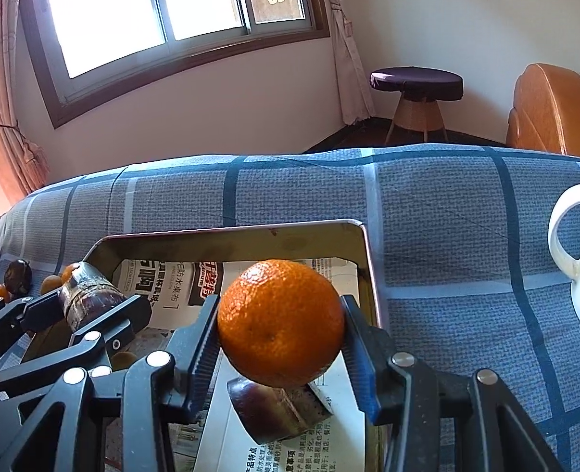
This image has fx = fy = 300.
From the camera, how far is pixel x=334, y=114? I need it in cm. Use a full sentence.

In this image, the depth of pixel x=334, y=114 is roughly 210.5 cm.

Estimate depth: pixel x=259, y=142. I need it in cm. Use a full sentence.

From where the picture was taken, pixel x=259, y=142 is about 164.0 cm away.

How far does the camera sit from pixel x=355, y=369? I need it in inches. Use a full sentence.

Pixel x=355, y=369 lies at roughly 3.4 in from the camera.

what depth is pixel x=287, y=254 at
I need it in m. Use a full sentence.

From the lens, pixel x=287, y=254 is about 0.199 m away.

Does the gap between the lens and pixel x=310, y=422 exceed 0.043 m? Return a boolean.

True

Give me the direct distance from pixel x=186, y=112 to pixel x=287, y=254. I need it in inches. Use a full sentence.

The 3D distance between pixel x=186, y=112 and pixel x=287, y=254 comes to 50.0 in.

